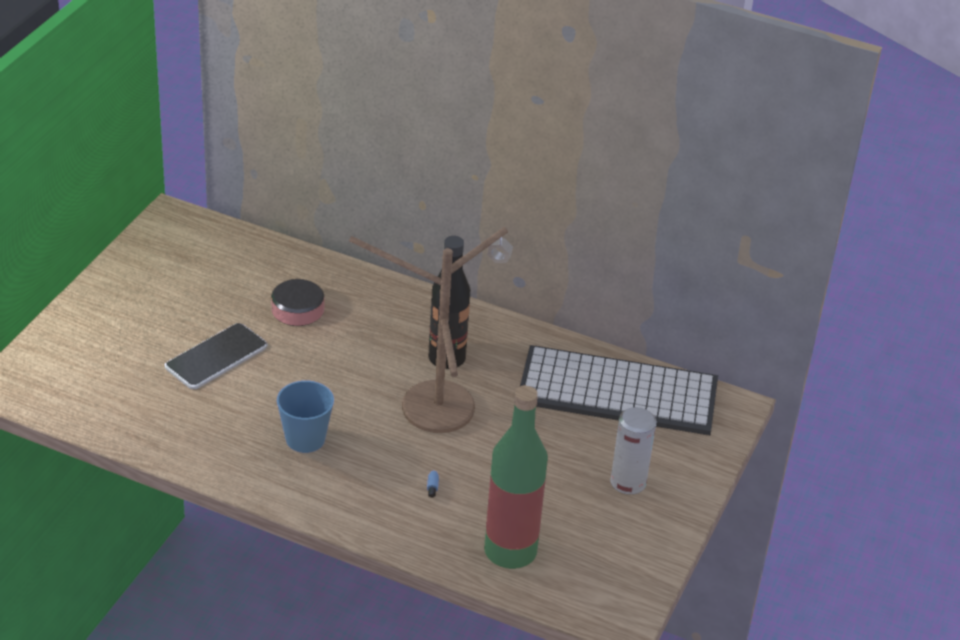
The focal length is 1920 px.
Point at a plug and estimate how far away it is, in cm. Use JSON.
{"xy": [432, 484], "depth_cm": 279.1}
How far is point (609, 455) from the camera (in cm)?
288.2
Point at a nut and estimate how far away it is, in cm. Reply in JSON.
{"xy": [500, 256], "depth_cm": 282.9}
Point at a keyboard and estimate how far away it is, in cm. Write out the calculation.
Location: (620, 388)
Edge pixels: (523, 374), (714, 405)
Span in the image = sqrt((714 - 523)^2 + (405 - 374)^2) = 193 px
True span ≈ 29.9 cm
Distance = focal length * true span / span in the image = 1920 * 29.9 / 193 = 297.5 cm
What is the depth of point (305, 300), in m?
3.06
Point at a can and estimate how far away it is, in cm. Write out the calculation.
Location: (297, 302)
Edge pixels: (271, 302), (323, 302)
Span in the image = 323 - 271 = 52 px
True span ≈ 8.2 cm
Distance = focal length * true span / span in the image = 1920 * 8.2 / 52 = 302.8 cm
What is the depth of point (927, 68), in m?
5.28
